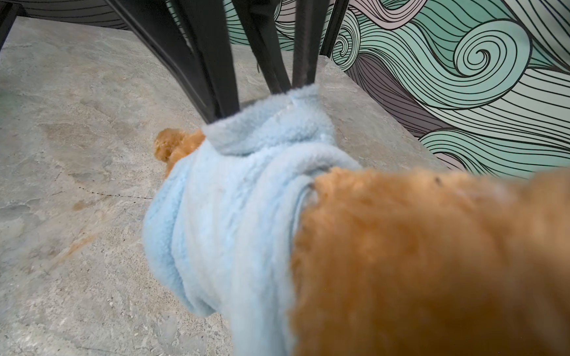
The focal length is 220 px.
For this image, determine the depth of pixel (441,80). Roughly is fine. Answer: Looks like 50 cm.
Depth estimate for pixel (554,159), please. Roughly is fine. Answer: It's roughly 36 cm from the lens.
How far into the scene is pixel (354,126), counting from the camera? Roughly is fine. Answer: 48 cm or so.
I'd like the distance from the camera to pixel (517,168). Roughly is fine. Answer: Close to 40 cm.
